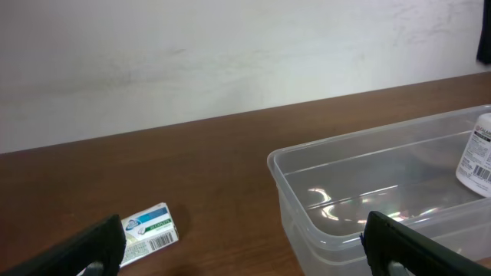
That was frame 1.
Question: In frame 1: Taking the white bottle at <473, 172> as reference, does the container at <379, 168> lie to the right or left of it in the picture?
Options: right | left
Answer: left

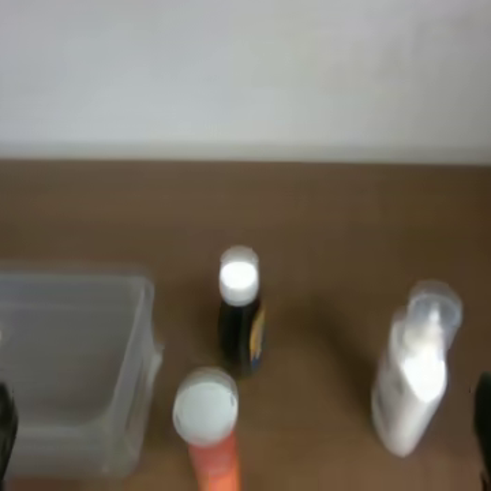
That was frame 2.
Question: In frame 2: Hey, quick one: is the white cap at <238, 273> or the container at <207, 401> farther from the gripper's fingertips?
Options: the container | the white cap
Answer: the white cap

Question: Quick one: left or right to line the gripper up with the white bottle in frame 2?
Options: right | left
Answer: right

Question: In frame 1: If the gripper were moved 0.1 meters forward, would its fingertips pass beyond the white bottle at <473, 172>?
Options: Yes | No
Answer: No

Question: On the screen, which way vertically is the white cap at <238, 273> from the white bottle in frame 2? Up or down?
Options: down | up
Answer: up

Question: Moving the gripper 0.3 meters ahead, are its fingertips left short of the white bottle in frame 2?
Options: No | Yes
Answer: No

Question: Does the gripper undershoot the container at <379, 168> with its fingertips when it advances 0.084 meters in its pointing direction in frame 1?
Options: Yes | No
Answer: Yes

